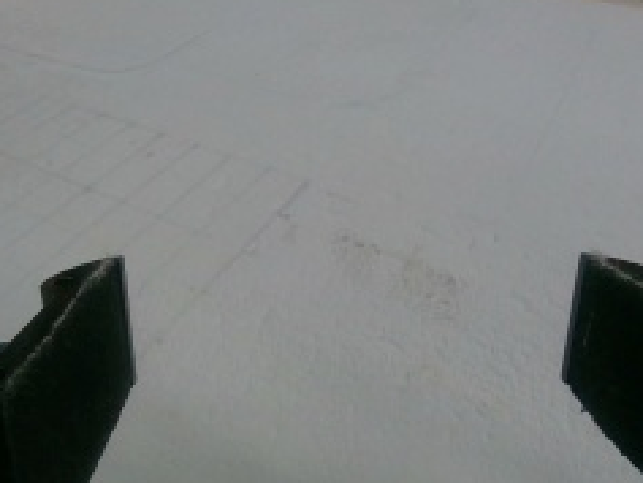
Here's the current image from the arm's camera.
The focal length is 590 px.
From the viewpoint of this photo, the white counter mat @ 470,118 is 11 inches away.
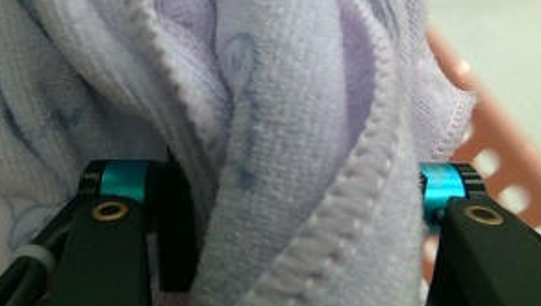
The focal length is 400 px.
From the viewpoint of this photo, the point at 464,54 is 12 inches away.
